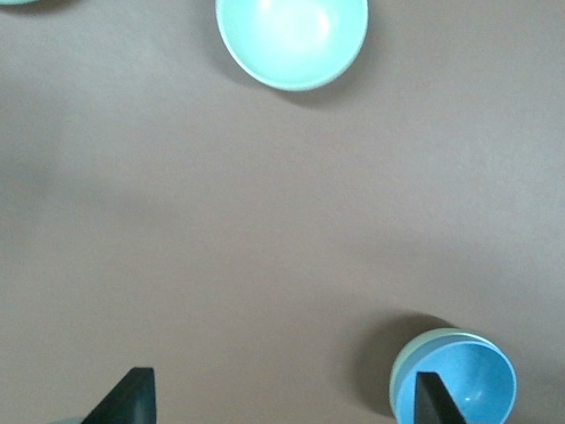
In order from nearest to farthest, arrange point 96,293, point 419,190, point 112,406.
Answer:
point 112,406 → point 419,190 → point 96,293

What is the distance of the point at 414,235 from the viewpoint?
0.483 metres

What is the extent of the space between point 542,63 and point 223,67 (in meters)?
0.334

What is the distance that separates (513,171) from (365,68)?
0.197 metres

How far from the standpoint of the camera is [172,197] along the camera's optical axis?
1.596ft

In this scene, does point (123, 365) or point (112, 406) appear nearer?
point (112, 406)

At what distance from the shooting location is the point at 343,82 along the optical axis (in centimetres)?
46.0

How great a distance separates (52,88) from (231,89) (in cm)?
18.3

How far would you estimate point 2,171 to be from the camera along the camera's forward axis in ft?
1.601

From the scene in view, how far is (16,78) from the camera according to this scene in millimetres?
472

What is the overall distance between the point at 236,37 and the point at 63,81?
0.190 m

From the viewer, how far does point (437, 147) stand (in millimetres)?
468

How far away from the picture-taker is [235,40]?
0.418 metres

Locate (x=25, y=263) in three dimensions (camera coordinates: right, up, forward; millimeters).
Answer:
(-283, -58, 504)

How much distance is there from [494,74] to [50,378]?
1.979 ft

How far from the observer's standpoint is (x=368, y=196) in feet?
1.570

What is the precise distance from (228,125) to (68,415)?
1.281 feet

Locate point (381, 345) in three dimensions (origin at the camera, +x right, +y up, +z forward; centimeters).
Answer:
(11.6, -15.7, 50.5)

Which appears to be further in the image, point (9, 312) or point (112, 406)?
point (9, 312)

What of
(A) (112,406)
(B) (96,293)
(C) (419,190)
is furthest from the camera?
(B) (96,293)

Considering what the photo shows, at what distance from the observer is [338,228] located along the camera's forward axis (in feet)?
1.592

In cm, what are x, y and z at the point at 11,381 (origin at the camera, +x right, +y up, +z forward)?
(-31.4, -19.8, 52.6)
